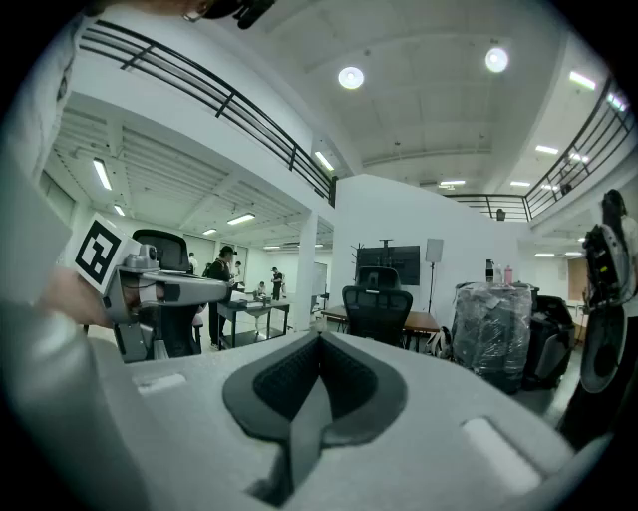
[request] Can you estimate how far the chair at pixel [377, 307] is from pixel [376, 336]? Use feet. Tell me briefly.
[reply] It's about 0.9 ft.
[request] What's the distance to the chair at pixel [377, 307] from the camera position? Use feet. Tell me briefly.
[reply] That's 3.3 ft.
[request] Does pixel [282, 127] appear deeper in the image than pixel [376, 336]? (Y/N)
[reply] Y
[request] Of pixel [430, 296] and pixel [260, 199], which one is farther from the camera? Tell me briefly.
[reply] Pixel [260, 199] is more distant.
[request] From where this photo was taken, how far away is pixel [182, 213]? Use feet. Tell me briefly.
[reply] That's 11.1 ft.
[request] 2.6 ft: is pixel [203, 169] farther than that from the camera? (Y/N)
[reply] Y
